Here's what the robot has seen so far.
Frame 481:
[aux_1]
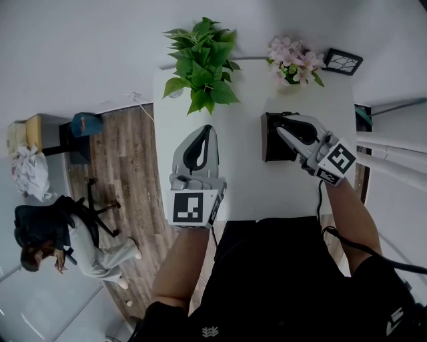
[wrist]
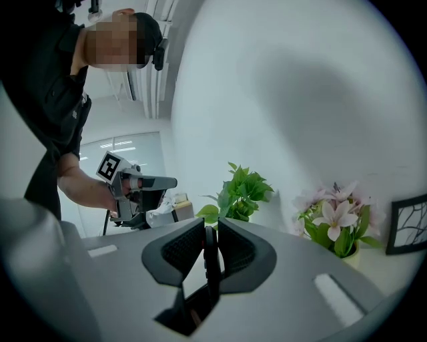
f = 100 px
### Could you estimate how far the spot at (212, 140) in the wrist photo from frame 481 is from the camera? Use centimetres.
60.7 centimetres

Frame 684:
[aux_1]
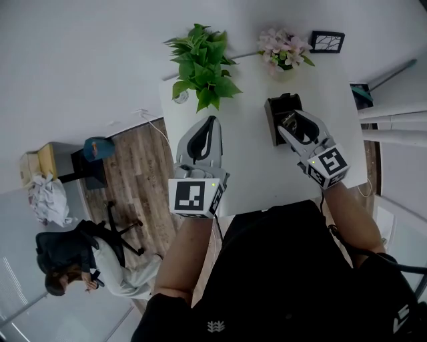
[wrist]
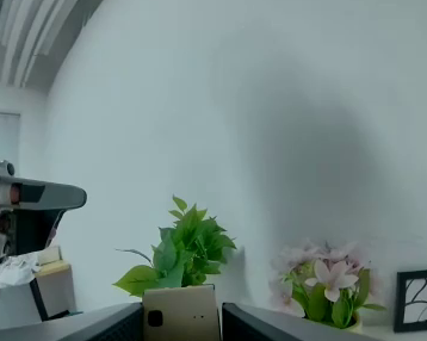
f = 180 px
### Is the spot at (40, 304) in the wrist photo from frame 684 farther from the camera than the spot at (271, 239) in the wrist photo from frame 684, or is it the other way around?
the spot at (40, 304) in the wrist photo from frame 684

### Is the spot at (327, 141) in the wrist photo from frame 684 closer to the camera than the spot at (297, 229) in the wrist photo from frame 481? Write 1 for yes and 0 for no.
0

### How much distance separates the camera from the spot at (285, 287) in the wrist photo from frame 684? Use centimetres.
20.2 centimetres

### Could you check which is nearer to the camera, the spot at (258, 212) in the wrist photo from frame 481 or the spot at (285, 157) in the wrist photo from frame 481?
the spot at (285, 157) in the wrist photo from frame 481

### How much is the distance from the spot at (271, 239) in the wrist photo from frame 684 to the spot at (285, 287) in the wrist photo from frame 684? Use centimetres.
14.8 centimetres

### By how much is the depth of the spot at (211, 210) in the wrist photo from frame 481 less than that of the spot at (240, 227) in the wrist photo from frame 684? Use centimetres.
7.1 centimetres

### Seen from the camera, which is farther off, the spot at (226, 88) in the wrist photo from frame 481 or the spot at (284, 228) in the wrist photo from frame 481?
the spot at (226, 88) in the wrist photo from frame 481

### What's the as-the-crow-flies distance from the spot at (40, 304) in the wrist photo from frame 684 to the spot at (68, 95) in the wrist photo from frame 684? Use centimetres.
179.5 centimetres

